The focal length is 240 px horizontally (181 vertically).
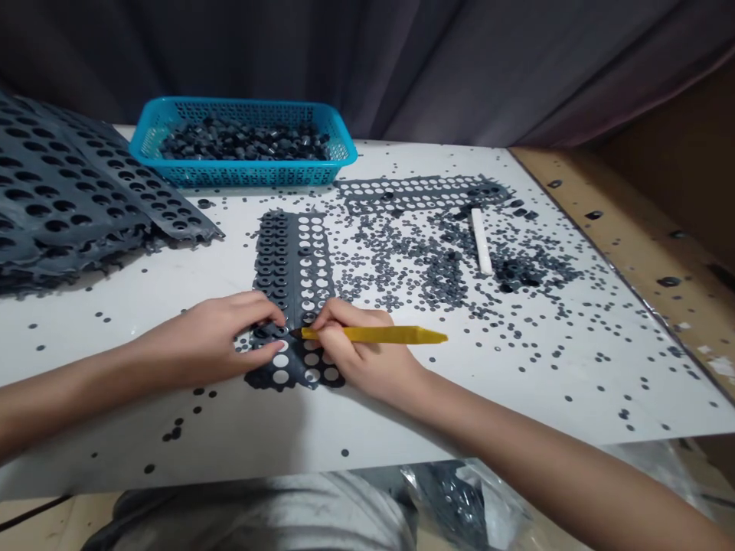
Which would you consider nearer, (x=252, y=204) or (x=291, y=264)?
(x=291, y=264)

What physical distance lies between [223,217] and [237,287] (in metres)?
0.133

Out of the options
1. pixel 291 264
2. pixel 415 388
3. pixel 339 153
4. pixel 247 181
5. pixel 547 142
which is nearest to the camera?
pixel 415 388

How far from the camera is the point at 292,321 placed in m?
0.235

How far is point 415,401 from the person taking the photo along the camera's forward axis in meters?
0.181

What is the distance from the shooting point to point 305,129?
38.0 cm

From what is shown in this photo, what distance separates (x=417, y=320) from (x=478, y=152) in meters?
0.477

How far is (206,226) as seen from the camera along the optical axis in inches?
9.36

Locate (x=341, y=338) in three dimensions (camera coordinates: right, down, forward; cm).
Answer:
(-2.0, 6.2, 17.8)

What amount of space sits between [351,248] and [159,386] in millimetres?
256

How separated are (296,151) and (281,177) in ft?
0.179

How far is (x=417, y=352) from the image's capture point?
269 mm

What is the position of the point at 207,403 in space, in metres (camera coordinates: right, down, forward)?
(-0.136, 0.147, 0.182)

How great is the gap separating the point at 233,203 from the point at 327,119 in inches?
9.67

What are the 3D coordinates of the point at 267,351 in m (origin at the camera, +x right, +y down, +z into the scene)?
(-0.081, 0.083, 0.185)

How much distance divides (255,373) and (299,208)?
273mm

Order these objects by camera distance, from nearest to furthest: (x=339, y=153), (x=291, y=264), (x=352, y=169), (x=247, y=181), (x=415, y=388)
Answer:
(x=415, y=388) → (x=291, y=264) → (x=247, y=181) → (x=339, y=153) → (x=352, y=169)

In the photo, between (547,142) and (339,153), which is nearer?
(339,153)

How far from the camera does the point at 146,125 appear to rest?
0.241m

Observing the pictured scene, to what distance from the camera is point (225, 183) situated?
0.956 ft

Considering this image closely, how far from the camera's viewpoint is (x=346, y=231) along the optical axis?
0.324 meters

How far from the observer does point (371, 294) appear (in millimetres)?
285
